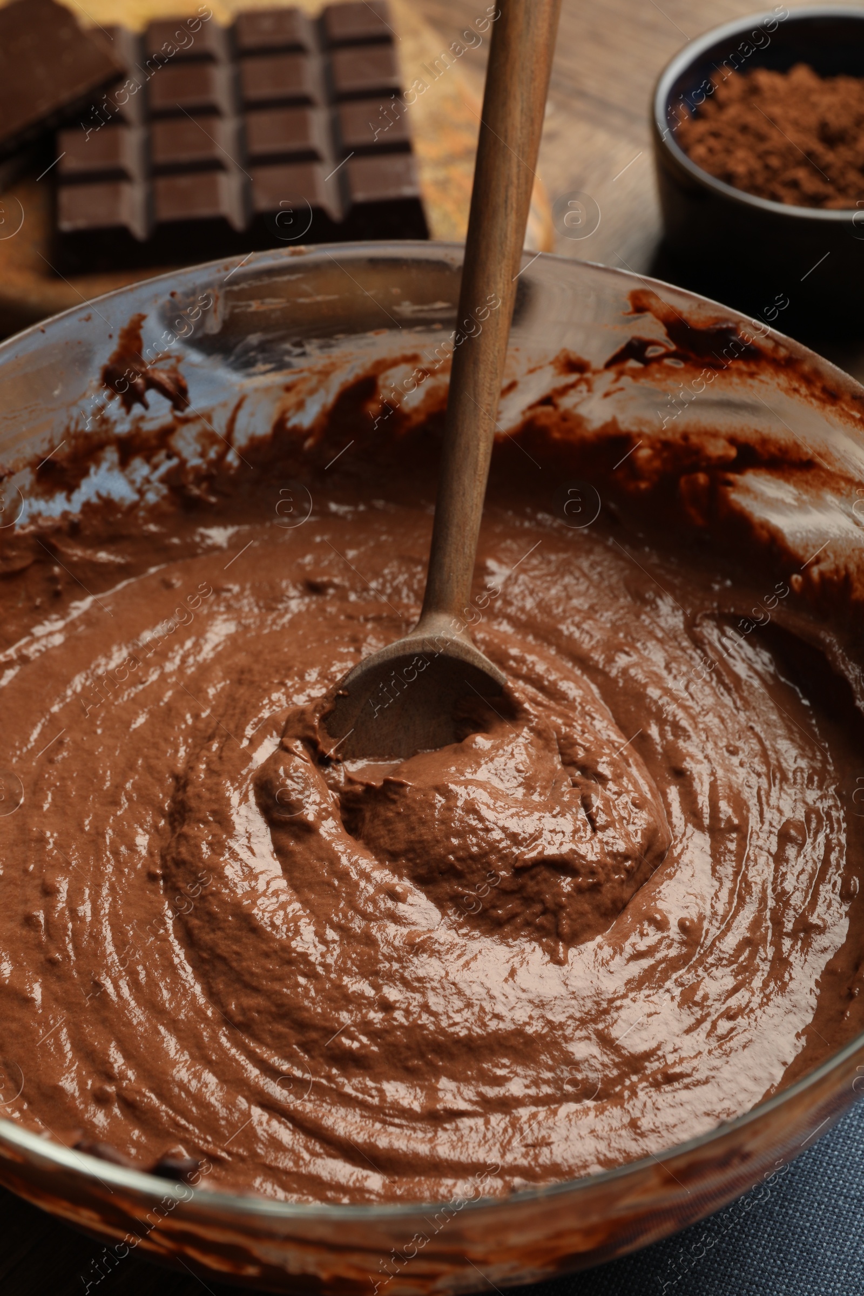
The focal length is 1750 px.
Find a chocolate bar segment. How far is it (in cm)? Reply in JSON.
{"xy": [287, 135], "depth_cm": 57.6}
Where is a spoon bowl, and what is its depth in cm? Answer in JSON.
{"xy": [411, 694], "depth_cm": 46.2}
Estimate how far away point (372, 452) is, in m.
0.51
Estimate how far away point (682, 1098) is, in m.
0.41
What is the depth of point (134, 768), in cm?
45.9
